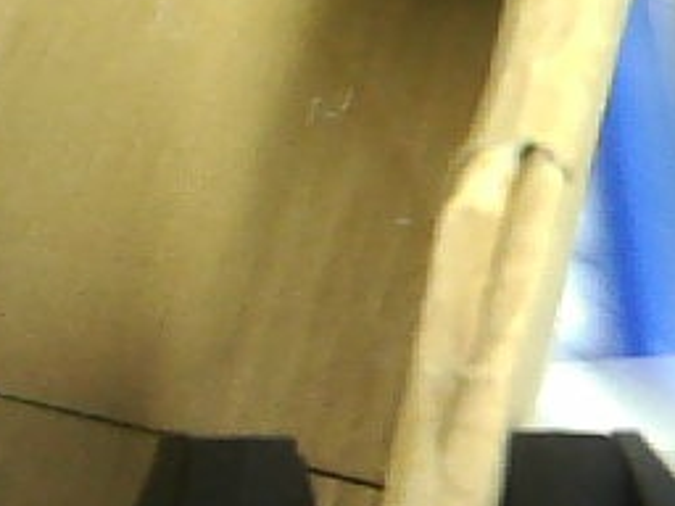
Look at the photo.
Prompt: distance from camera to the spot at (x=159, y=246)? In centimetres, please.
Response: 30.9

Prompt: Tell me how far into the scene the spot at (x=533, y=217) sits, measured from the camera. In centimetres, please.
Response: 10.4

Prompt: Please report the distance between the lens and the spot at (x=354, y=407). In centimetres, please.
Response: 28.4

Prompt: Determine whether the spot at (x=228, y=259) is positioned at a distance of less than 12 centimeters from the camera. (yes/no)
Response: No.

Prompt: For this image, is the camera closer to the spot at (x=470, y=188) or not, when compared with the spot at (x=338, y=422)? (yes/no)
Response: Yes.

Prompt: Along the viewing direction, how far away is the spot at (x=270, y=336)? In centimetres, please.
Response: 29.6

